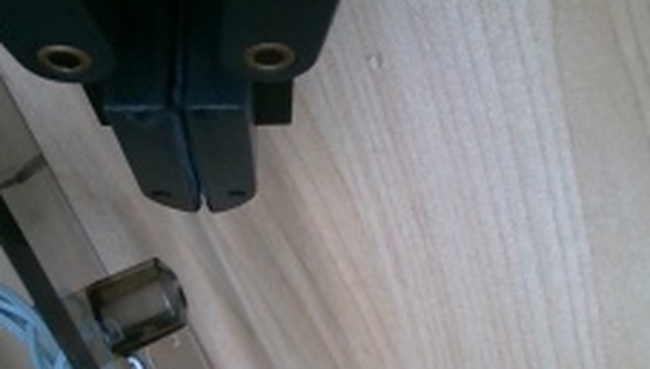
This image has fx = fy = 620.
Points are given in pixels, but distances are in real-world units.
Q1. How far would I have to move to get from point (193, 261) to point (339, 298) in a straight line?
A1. ~3.1 cm

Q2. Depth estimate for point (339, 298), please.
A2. ~12.9 cm

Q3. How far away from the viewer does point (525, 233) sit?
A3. ~12.9 cm

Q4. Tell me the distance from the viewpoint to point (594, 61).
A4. ~12.2 cm

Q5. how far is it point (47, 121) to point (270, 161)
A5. ~4.4 cm

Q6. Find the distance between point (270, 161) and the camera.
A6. ~12.0 cm

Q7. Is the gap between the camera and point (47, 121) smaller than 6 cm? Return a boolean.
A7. false

